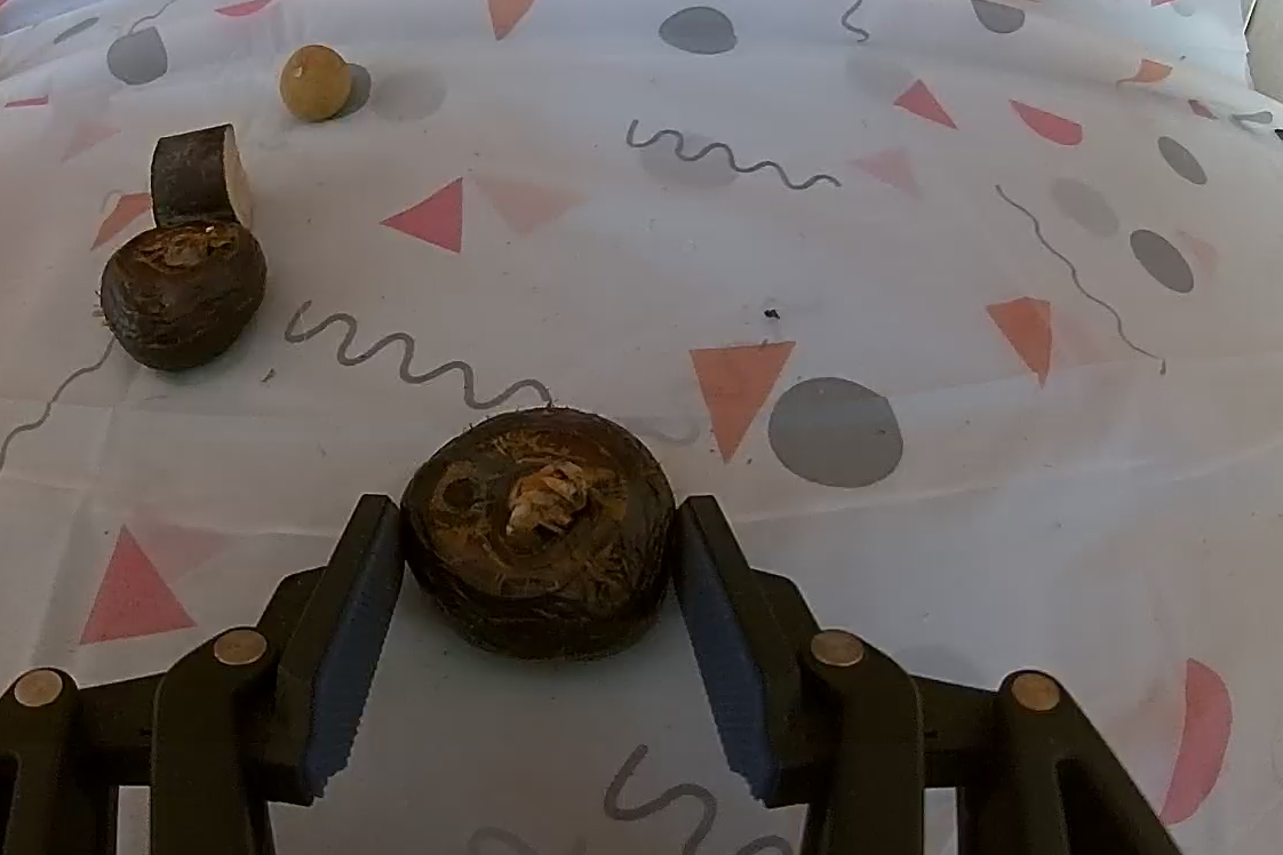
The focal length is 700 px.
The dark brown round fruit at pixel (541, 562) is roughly 0.04m across.
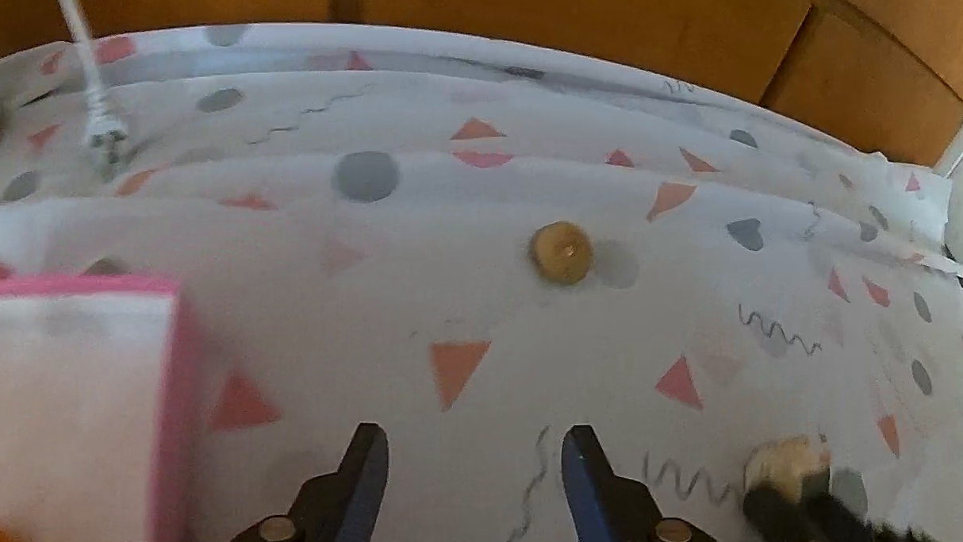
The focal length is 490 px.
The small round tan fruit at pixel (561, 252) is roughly 0.03m across.
